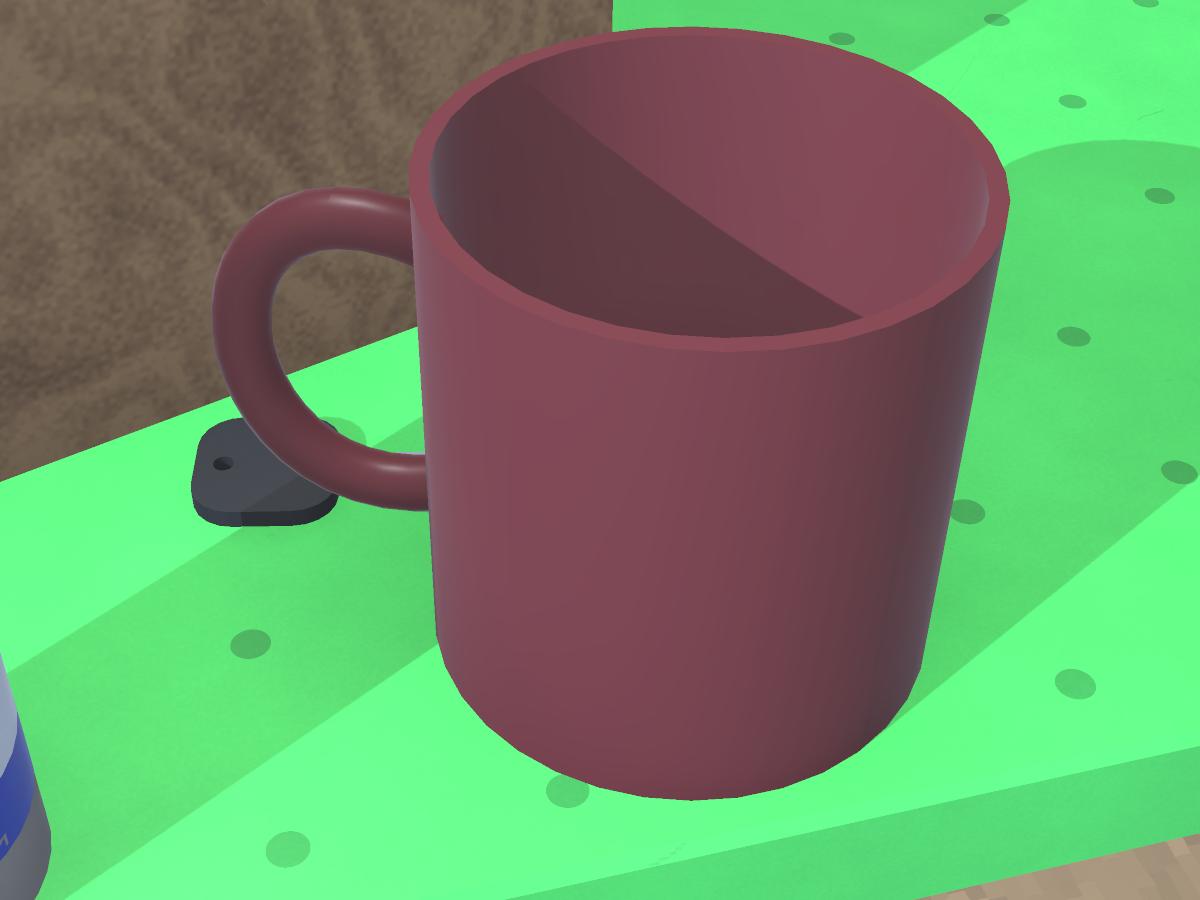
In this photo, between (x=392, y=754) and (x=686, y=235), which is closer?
(x=392, y=754)

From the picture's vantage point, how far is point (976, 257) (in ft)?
0.828

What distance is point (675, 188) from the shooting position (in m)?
0.318

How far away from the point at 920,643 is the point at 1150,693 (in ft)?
0.140

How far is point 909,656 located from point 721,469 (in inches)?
2.79

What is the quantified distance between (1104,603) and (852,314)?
70 millimetres

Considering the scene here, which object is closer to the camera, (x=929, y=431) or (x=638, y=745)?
(x=929, y=431)

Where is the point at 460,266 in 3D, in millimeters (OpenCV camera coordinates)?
(-19, -25, 249)

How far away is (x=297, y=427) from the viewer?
1.022ft

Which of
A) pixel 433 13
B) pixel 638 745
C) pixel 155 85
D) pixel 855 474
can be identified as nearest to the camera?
pixel 855 474

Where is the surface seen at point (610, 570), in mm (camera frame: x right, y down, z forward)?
(2, 17, 264)

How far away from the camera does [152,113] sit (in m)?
0.324

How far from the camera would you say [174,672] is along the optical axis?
1.030 ft

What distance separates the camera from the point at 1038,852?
316 mm

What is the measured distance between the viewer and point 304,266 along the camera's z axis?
1.191ft

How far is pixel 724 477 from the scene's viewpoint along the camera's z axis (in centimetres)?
24.9

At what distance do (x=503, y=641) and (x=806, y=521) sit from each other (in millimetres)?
57
